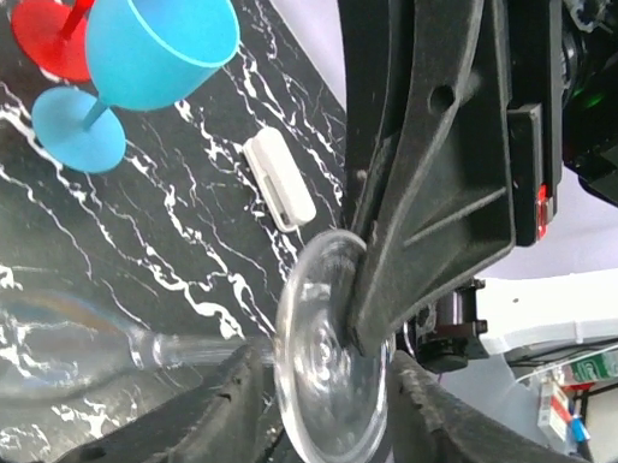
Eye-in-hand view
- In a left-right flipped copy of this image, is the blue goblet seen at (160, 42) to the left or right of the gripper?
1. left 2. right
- 2
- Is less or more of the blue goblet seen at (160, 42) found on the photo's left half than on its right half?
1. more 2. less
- 1
